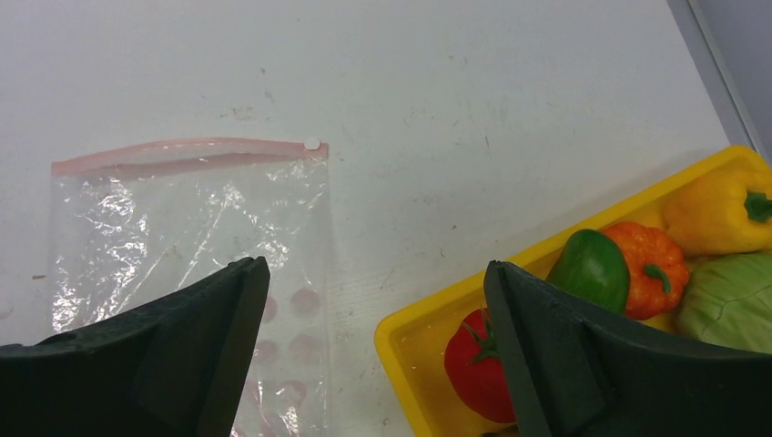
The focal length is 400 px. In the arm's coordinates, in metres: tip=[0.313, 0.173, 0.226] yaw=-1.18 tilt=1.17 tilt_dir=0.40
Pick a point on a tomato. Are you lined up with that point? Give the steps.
Tomato: pixel (472, 363)
Going straight down, the gripper lands at: (380, 308)
Error right in the picture ~ 0.069 m
Error up in the picture ~ -0.045 m
Picture right, in the arm's axes = (cos(yaw), sin(yaw)) = (cos(-1.18), sin(-1.18)) = (0.381, -0.925)
Picture up, in the arm's axes = (-sin(yaw), cos(yaw)) = (0.925, 0.381)
Move = error right * picture right + error up * picture up = 0.069 * (0.381, -0.925) + (-0.045) * (0.925, 0.381) = (-0.015, -0.081) m
New position = tip + move = (0.313, 0.173) + (-0.015, -0.081) = (0.298, 0.092) m
Distance to move = sqrt((-0.015)**2 + (-0.081)**2) = 0.082 m
Lined up (within 0.02 m)? 0.082 >= 0.02, so no
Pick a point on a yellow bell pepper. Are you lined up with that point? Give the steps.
Yellow bell pepper: pixel (716, 213)
Going straight down, the gripper lands at: (380, 308)
Error right in the picture ~ 0.269 m
Error up in the picture ~ 0.069 m
Picture right, in the arm's axes = (cos(yaw), sin(yaw)) = (cos(-1.18), sin(-1.18)) = (0.381, -0.925)
Picture up, in the arm's axes = (-sin(yaw), cos(yaw)) = (0.925, 0.381)
Move = error right * picture right + error up * picture up = 0.269 * (0.381, -0.925) + 0.069 * (0.925, 0.381) = (0.166, -0.223) m
New position = tip + move = (0.313, 0.173) + (0.166, -0.223) = (0.479, -0.050) m
Distance to move = sqrt(0.166**2 + (-0.223)**2) = 0.278 m
Lined up (within 0.02 m)? 0.278 >= 0.02, so no
